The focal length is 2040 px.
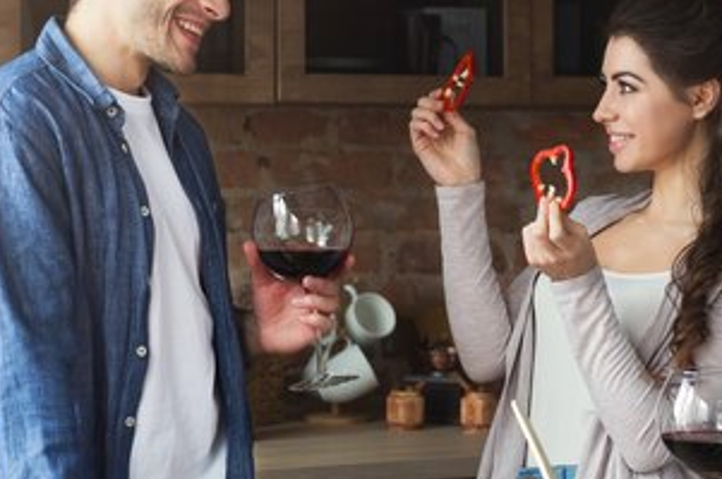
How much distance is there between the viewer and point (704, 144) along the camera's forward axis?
3424 millimetres

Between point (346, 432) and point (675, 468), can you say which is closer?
point (675, 468)

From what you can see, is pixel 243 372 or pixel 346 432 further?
pixel 346 432

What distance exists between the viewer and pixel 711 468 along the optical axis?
2419mm

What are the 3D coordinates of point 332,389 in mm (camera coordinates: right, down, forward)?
(-60, 311, 4235)

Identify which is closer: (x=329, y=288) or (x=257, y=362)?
(x=329, y=288)

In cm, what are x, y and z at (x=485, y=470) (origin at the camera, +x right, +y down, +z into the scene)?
(21, 38, 337)

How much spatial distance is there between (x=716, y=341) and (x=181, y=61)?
93 cm

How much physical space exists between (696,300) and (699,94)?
40cm

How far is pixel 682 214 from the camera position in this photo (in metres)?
3.41

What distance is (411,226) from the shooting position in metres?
4.67

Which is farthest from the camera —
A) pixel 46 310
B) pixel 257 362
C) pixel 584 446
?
pixel 257 362

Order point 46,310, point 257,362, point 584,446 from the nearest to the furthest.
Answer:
point 46,310 → point 584,446 → point 257,362

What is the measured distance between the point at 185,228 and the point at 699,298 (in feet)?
2.68

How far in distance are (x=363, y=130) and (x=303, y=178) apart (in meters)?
0.18

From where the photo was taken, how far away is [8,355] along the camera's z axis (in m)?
2.58

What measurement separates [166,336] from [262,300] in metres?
0.21

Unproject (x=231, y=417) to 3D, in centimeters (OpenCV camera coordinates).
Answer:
(-19, 26, 294)

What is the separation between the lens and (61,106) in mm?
2836

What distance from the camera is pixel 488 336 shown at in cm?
343

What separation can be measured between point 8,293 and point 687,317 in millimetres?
1107

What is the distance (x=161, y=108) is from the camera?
3044 millimetres

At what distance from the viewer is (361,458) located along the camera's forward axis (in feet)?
12.6
